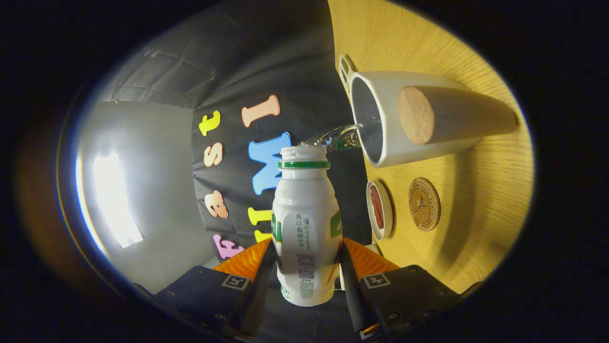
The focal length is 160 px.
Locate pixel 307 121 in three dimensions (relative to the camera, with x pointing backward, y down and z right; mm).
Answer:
(-761, -335, -11)

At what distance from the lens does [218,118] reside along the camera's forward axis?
0.885 metres

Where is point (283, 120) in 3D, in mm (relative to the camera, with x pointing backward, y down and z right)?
(-788, -357, -143)

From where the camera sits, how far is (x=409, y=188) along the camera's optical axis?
22.6cm

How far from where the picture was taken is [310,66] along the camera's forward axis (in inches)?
27.61

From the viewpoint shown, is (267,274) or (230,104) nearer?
(267,274)

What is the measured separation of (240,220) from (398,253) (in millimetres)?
909

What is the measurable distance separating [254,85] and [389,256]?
1.168 metres

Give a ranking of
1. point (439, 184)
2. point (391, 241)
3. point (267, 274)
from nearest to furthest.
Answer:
point (267, 274) → point (439, 184) → point (391, 241)

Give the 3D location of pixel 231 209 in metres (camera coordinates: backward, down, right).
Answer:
(-0.908, 0.236, -0.508)

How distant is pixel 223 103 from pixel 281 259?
3.793ft

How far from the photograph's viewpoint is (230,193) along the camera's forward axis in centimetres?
90.1

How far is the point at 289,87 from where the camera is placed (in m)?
0.754

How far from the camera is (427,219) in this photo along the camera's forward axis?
0.164m

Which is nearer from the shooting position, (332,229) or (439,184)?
(332,229)

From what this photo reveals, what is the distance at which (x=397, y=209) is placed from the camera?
0.967 ft

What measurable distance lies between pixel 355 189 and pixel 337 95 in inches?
22.44

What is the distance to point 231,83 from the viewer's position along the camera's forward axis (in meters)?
0.804

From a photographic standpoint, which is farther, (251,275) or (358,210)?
(358,210)

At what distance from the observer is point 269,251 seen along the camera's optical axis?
0.109 metres

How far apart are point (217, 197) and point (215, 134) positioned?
19.98 inches

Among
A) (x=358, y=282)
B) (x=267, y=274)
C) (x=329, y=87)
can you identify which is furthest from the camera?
(x=329, y=87)
